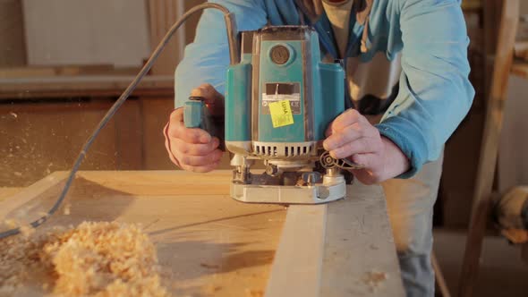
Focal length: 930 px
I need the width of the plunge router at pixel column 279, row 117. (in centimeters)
27.5 cm

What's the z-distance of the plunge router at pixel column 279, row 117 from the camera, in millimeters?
1421 mm

